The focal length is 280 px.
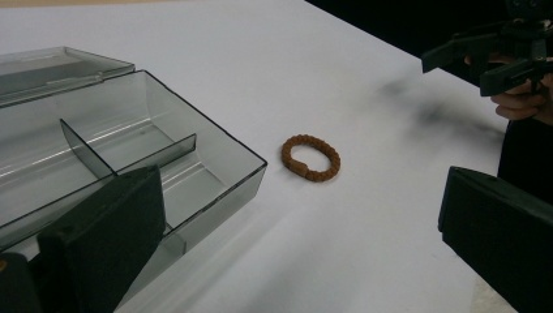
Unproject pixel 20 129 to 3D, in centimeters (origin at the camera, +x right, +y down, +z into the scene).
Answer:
(-15.2, -1.6, 16.6)

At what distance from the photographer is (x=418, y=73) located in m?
0.487

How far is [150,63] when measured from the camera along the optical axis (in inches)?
11.92

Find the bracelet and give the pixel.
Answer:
(311, 157)

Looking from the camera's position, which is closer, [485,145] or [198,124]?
[198,124]

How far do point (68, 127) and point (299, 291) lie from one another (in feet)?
0.576

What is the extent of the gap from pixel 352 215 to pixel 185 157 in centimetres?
13.7

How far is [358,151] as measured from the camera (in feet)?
0.935

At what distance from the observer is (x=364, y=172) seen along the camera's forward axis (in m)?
0.265

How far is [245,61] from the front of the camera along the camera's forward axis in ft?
1.174

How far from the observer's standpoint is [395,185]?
26.3 centimetres

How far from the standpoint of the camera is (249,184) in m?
0.170

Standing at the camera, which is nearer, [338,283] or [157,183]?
[157,183]

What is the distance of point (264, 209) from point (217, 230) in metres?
0.038

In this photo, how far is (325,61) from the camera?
1.379 ft

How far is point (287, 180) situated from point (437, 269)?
130mm

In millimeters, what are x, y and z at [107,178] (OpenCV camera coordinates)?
(-97, 12, 161)

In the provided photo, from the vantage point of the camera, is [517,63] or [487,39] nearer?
[517,63]
